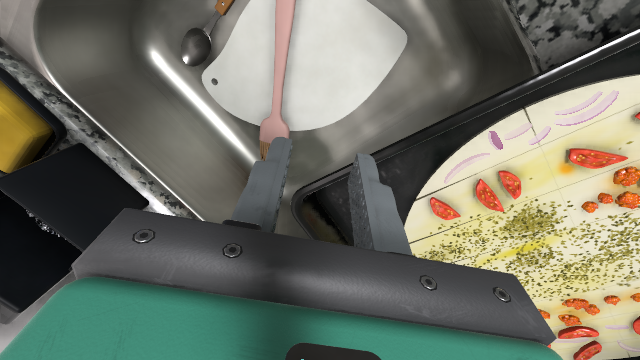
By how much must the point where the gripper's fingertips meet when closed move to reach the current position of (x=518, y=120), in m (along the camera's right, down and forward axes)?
(0.135, -0.030, 0.034)

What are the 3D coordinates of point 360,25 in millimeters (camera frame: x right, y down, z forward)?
(45, -172, 324)

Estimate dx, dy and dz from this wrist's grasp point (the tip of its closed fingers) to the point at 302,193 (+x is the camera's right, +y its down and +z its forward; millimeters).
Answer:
(-15, 21, 64)

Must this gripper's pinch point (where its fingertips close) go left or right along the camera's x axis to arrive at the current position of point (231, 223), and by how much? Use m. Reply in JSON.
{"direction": "left", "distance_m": 0.028}

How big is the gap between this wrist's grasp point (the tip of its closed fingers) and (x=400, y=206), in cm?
12.0

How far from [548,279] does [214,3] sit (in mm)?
456

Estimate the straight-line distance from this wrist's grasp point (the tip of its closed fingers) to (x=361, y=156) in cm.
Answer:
2.3

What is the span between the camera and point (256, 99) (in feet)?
1.289

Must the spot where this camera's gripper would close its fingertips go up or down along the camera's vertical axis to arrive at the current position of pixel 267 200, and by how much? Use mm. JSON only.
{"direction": "down", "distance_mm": 18}

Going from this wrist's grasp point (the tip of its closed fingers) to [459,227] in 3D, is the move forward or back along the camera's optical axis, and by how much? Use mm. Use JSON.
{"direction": "forward", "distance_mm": 87}

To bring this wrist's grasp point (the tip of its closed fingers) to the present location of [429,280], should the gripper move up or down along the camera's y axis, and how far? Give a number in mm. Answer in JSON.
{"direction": "down", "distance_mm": 37}

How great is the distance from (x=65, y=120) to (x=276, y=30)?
23.5 cm

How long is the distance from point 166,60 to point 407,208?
36.7cm

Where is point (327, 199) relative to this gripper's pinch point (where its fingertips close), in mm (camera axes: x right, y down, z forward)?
(6, 29, 102)

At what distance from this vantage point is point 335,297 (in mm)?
66

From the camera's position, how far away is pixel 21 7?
256 mm

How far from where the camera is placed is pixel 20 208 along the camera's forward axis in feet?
0.871

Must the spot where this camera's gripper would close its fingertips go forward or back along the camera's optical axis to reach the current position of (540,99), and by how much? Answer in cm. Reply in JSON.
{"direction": "forward", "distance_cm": 2.8}

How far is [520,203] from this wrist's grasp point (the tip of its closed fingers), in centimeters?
17.3

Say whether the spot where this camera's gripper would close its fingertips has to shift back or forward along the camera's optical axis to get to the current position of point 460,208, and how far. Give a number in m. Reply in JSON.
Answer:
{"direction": "forward", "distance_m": 0.077}
